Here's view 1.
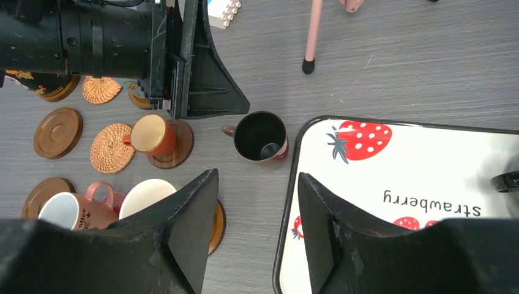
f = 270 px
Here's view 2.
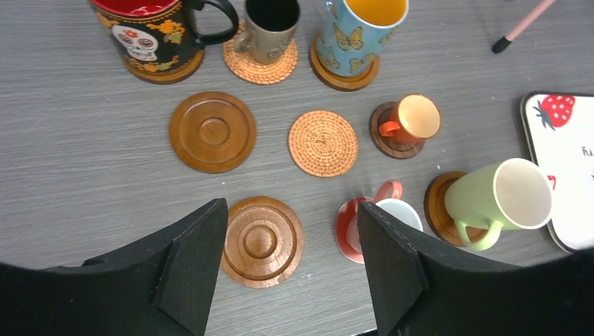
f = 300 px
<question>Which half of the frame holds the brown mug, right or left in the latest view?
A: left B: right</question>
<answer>B: right</answer>
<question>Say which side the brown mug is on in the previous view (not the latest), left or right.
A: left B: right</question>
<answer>A: left</answer>
